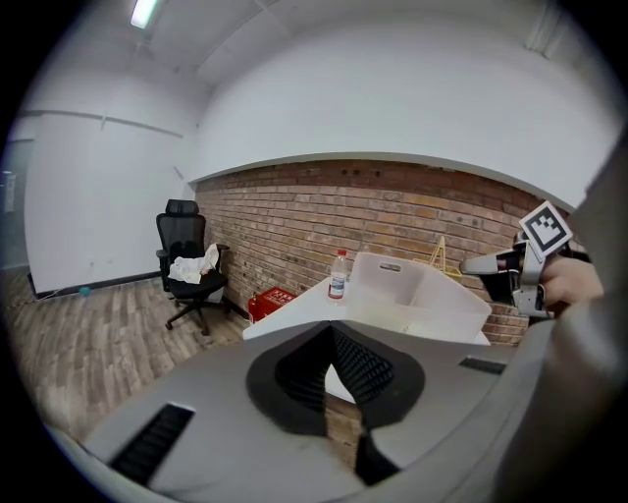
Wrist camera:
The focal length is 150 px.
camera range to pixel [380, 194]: 27.9 in
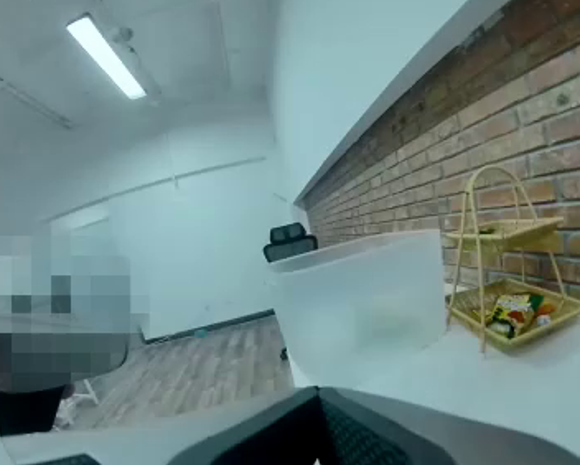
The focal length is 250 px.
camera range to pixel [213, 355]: 92.5 in
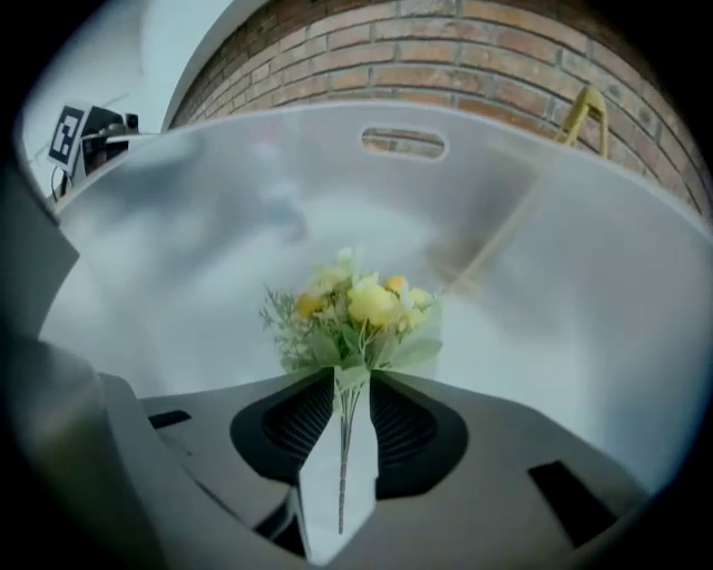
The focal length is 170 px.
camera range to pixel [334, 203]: 7.8 in
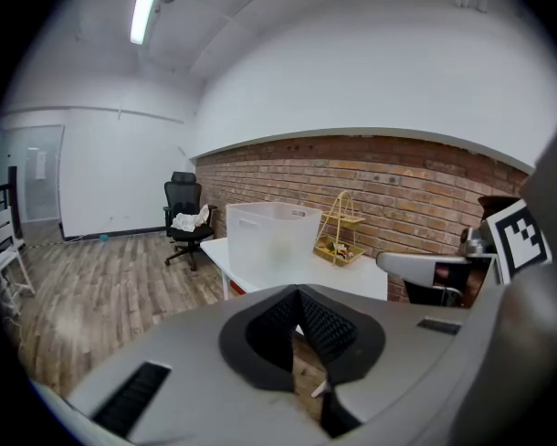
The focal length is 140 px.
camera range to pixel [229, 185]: 59.7 in
